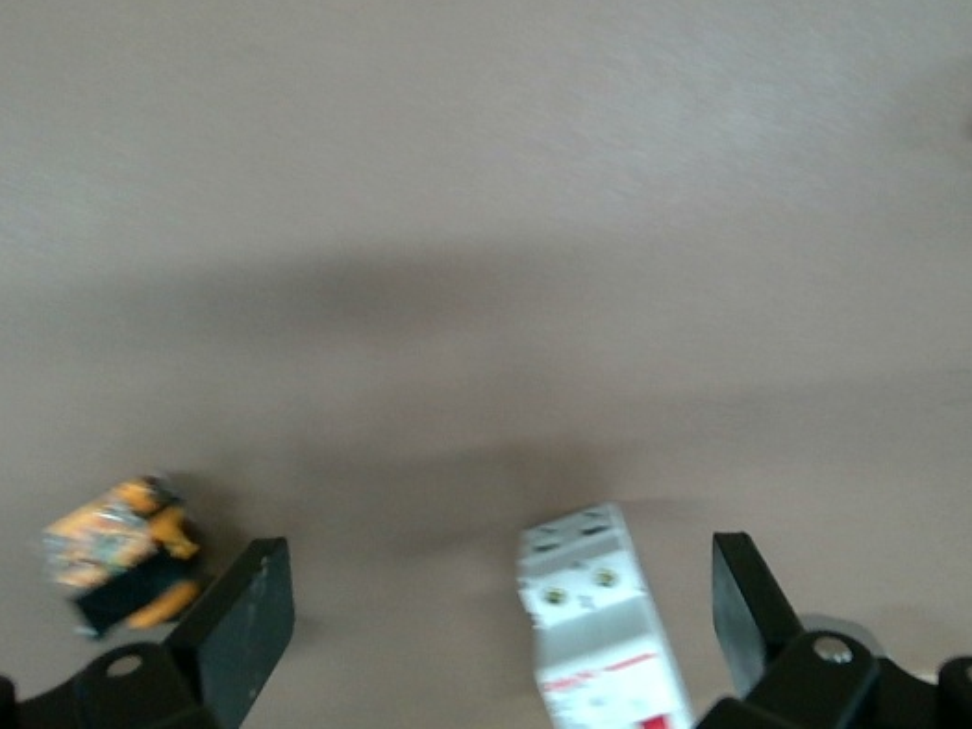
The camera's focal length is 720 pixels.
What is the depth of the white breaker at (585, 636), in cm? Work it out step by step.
Real size: about 4.0 cm
Edge pixels: (535, 655), (657, 610)
Size in pixels = sqrt((657 - 535)^2 + (655 - 610)^2) = 130 px
Depth = focal length * real size / size in pixels = 720 * 4.0 / 130 = 22.2 cm
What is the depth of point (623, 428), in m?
0.27
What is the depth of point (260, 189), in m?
0.25
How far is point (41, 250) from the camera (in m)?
0.25
